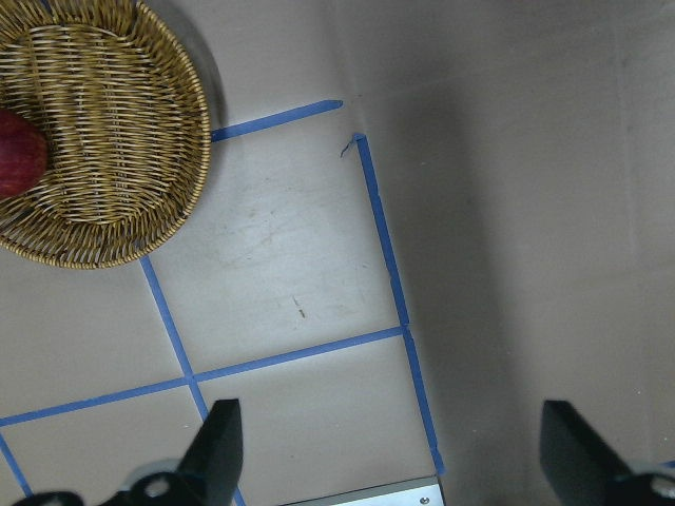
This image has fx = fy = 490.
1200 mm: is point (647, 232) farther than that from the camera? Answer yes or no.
no
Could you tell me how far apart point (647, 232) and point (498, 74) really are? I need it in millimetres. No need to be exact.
217 mm
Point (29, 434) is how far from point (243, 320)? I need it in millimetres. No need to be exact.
282 mm
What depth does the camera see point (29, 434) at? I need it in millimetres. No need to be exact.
539 mm
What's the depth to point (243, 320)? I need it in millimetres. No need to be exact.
503 mm
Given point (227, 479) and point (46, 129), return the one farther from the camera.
point (46, 129)
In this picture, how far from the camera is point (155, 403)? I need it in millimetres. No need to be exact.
529 mm
